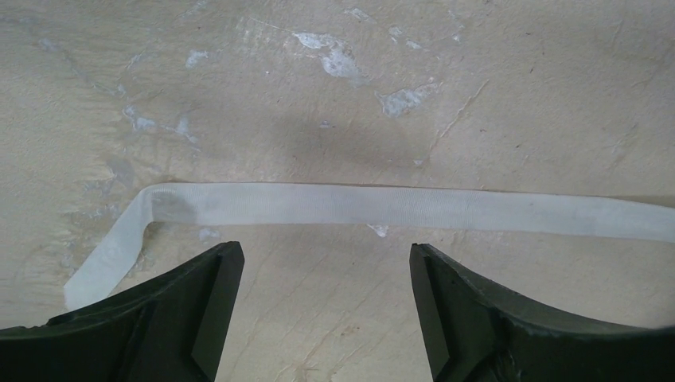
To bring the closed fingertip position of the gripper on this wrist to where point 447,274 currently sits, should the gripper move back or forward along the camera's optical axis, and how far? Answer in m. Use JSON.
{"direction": "back", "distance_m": 0.044}

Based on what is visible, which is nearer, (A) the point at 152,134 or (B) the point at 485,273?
(A) the point at 152,134

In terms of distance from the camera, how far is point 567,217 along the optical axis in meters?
0.20

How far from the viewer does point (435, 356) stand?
0.380 ft

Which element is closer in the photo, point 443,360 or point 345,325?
point 443,360

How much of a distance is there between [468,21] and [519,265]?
145mm

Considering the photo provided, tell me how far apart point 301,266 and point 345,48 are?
131 millimetres

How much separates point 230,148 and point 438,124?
115 mm

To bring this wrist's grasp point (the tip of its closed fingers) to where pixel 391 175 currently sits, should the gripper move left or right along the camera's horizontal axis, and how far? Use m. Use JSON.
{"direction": "right", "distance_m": 0.035}

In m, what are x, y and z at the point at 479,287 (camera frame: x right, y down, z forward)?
(0.037, 0.026, 0.093)

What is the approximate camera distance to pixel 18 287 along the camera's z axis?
0.23 m

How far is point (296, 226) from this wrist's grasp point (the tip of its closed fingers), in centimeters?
6.3

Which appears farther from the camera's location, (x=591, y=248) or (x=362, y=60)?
(x=591, y=248)

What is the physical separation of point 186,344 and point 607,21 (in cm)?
21.9

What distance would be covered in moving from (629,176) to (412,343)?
166 mm

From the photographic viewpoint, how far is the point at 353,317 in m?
0.23

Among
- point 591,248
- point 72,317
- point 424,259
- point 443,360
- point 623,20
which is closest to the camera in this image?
point 72,317

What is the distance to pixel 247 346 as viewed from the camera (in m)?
0.25

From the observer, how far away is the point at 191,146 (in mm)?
191

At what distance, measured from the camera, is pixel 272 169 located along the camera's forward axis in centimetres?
19.4

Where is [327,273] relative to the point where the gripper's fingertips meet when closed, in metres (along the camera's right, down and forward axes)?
(-0.002, 0.027, 0.071)

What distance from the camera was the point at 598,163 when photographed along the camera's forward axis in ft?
0.61

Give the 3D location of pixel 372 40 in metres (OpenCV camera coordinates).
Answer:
(0.014, -0.075, 0.167)

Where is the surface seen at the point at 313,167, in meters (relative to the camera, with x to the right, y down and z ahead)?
(-0.017, -0.015, 0.193)

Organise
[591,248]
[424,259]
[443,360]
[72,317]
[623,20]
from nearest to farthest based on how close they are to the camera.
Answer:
[72,317]
[443,360]
[424,259]
[623,20]
[591,248]

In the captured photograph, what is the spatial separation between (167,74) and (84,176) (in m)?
0.08

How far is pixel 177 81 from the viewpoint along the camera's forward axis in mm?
178
